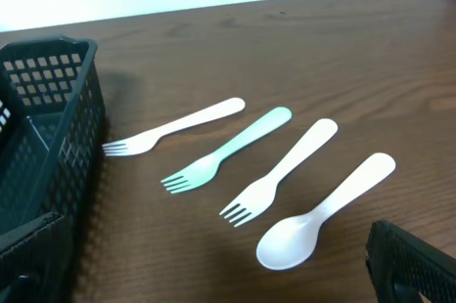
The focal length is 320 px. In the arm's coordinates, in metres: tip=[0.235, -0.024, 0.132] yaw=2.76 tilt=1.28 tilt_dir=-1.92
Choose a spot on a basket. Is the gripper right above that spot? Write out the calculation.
Basket: at (2, 135)
Spot straight below the gripper: below the image
Offset right in the image ≈ -0.242 m
Offset up in the image ≈ 0.196 m
Image right, in the arm's axes = (cos(yaw), sin(yaw)) = (cos(2.76), sin(2.76)) = (-0.928, 0.372)
Image up, in the arm's axes = (-sin(yaw), cos(yaw)) = (-0.372, -0.928)
Move = offset right × image right + offset up × image up = -0.242 × (-0.928, 0.372) + 0.196 × (-0.372, -0.928) = (0.152, -0.272) m
New position = tip + move = (0.235, -0.024) + (0.152, -0.272) = (0.387, -0.296) m
Length of the move = √(0.152² + (-0.272)²) = 0.312 m
Lined up (within 0.02 m)? 0.312 ≥ 0.02, so no
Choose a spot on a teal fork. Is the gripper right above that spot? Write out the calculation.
Teal fork: at (198, 172)
Spot straight below the gripper: below the image
Offset right in the image ≈ -0.033 m
Offset up in the image ≈ 0.146 m
Image right, in the arm's axes = (cos(yaw), sin(yaw)) = (cos(2.76), sin(2.76)) = (-0.928, 0.372)
Image up, in the arm's axes = (-sin(yaw), cos(yaw)) = (-0.372, -0.928)
Move = offset right × image right + offset up × image up = -0.033 × (-0.928, 0.372) + 0.146 × (-0.372, -0.928) = (-0.024, -0.148) m
New position = tip + move = (0.235, -0.024) + (-0.024, -0.148) = (0.211, -0.172) m
Length of the move = √((-0.024)² + (-0.148)²) = 0.150 m
Lined up (within 0.02 m)? 0.150 ≥ 0.02, so no
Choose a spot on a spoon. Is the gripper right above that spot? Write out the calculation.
Spoon: at (288, 243)
Spot straight below the gripper: below the image
Offset right in the image ≈ 0.038 m
Offset up in the image ≈ 0.074 m
Image right, in the arm's axes = (cos(yaw), sin(yaw)) = (cos(2.76), sin(2.76)) = (-0.928, 0.372)
Image up, in the arm's axes = (-sin(yaw), cos(yaw)) = (-0.372, -0.928)
Move = offset right × image right + offset up × image up = 0.038 × (-0.928, 0.372) + 0.074 × (-0.372, -0.928) = (-0.063, -0.055) m
New position = tip + move = (0.235, -0.024) + (-0.063, -0.055) = (0.172, -0.079) m
Length of the move = √((-0.063)² + (-0.055)²) = 0.084 m
Lined up (within 0.02 m)? 0.084 ≥ 0.02, so no
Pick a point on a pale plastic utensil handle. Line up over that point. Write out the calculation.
Pale plastic utensil handle: at (274, 118)
Spot straight below the gripper: below the image
Offset right in the image ≈ 0.047 m
Offset up in the image ≈ 0.216 m
Image right, in the arm's axes = (cos(yaw), sin(yaw)) = (cos(2.76), sin(2.76)) = (-0.928, 0.372)
Image up, in the arm's axes = (-sin(yaw), cos(yaw)) = (-0.372, -0.928)
Move = offset right × image right + offset up × image up = 0.047 × (-0.928, 0.372) + 0.216 × (-0.372, -0.928) = (-0.124, -0.183) m
New position = tip + move = (0.235, -0.024) + (-0.124, -0.183) = (0.111, -0.207) m
Length of the move = √((-0.124)² + (-0.183)²) = 0.221 m
Lined up before the move (within 0.02 m)? 0.221 ≥ 0.02, so no
